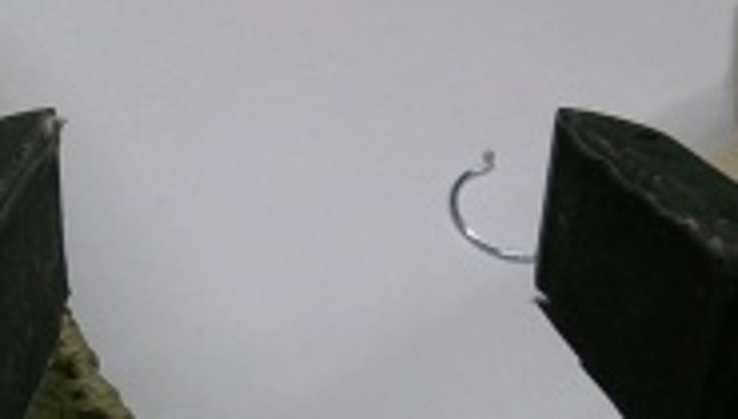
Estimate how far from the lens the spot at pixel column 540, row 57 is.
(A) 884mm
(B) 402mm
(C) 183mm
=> B
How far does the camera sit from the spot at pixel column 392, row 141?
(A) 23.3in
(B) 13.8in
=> B
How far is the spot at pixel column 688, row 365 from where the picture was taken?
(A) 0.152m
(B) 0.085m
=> B
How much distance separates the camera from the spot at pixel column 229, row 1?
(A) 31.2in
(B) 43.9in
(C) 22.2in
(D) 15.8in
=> D
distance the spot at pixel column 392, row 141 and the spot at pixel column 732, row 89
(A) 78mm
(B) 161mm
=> B
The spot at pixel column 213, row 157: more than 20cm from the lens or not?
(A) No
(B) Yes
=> B
